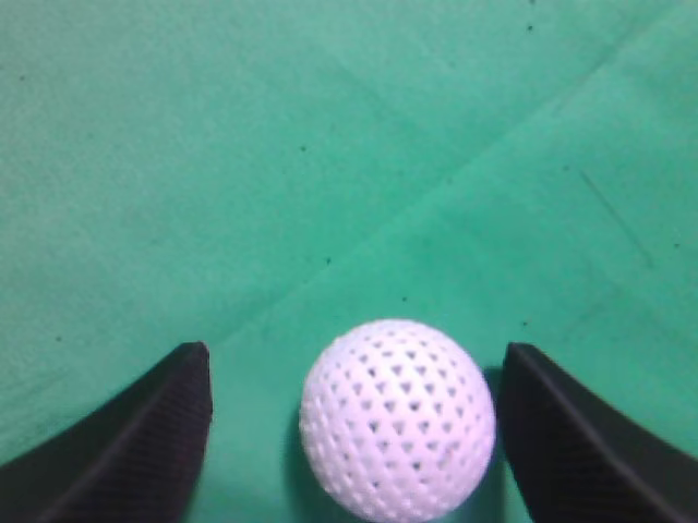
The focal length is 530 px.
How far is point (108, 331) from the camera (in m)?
0.133
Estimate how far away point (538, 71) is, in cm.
13.1
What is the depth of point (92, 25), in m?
0.130
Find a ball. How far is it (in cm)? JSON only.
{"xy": [397, 416], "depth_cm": 9.6}
